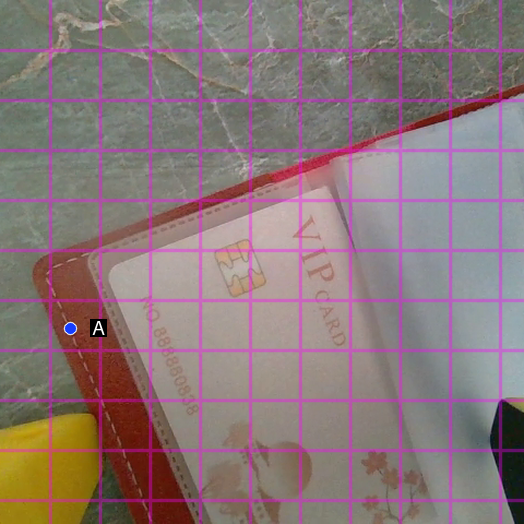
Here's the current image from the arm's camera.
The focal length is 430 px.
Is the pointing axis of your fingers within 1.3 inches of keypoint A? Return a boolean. false
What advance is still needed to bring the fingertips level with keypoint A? 0.4 inches
